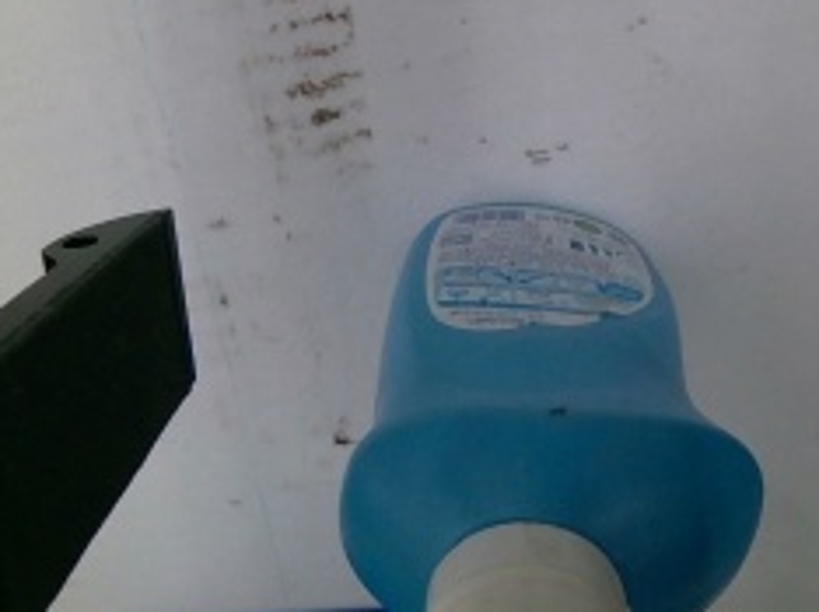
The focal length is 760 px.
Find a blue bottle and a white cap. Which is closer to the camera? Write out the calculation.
Blue bottle: at (544, 431), depth ≈ 13.4 cm
White cap: at (523, 585), depth ≈ 11.1 cm
Comparison: 11.1 < 13.4
Closer: white cap
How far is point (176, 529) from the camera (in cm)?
33.3
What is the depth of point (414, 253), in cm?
25.9
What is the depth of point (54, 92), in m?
0.28
